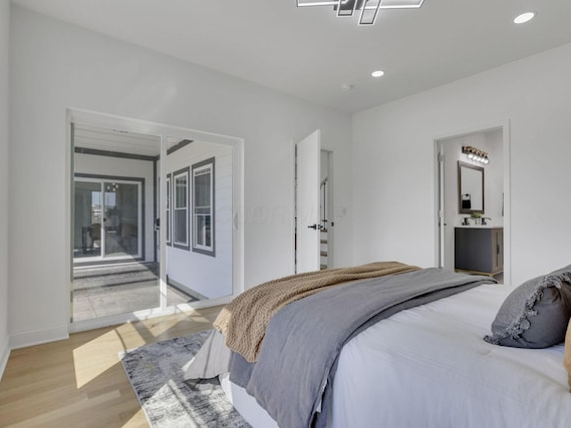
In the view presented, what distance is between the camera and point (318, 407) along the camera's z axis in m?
1.16

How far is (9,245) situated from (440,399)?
3.07m

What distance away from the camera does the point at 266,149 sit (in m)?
4.07

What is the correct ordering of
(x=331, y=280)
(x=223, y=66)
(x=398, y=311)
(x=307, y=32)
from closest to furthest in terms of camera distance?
(x=398, y=311), (x=331, y=280), (x=307, y=32), (x=223, y=66)

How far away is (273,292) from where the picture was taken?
67.5 inches

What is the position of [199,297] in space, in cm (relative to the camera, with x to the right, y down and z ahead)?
(-103, 99, 372)

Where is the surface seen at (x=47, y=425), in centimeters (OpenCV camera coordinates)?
(-124, 110, 161)

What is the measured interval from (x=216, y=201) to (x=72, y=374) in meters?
2.24

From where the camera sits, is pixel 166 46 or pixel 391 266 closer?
pixel 391 266

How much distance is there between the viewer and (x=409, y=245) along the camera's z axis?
434cm

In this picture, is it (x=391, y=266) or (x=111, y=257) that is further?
(x=111, y=257)

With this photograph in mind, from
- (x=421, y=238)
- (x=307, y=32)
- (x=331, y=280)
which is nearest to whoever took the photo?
(x=331, y=280)

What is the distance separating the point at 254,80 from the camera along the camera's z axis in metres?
3.88

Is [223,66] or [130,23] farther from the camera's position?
[223,66]

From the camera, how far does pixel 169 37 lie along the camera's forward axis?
2.95 metres

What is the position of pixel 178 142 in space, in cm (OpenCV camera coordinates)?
(-122, -81, 353)

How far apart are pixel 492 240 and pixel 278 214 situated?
143 inches

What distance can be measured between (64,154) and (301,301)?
2518 mm

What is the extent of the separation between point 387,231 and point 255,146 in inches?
88.5

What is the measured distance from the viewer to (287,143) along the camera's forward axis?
4.27 metres

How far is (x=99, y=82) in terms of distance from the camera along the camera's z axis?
2878mm

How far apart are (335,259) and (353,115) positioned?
7.60ft

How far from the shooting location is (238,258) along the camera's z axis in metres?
3.88
